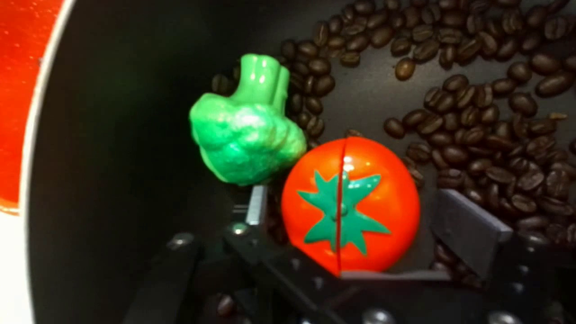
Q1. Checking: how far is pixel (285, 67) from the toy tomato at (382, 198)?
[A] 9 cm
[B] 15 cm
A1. A

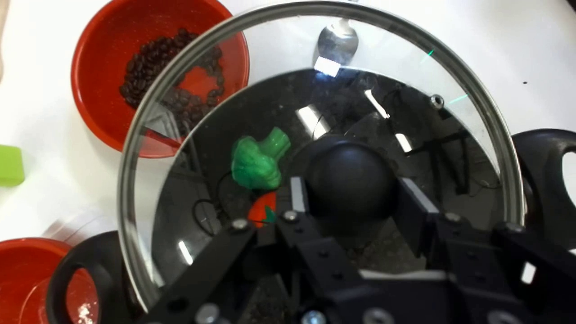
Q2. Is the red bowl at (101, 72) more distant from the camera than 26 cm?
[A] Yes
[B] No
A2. A

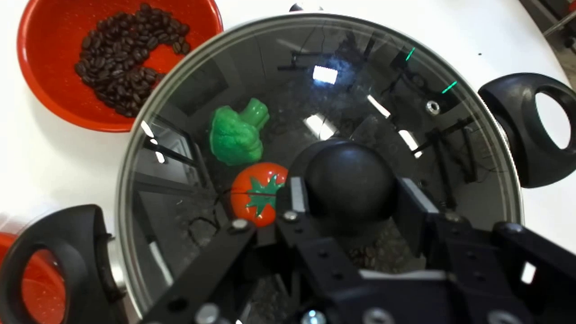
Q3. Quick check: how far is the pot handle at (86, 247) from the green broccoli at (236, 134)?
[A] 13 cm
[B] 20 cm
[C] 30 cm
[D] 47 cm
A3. A

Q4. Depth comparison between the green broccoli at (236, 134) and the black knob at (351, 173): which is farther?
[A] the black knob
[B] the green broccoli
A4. B

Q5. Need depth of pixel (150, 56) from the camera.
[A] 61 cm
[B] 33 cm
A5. B

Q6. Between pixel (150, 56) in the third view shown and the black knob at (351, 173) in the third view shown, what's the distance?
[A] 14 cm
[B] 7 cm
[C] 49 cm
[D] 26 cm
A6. D

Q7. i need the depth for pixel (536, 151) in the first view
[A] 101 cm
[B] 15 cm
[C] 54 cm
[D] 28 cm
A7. B

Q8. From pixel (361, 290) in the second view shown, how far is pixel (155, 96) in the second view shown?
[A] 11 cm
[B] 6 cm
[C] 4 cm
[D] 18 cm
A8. D

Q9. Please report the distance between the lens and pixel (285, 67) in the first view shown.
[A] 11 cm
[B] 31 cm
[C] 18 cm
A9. C

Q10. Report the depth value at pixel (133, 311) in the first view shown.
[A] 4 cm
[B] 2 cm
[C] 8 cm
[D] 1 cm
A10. C

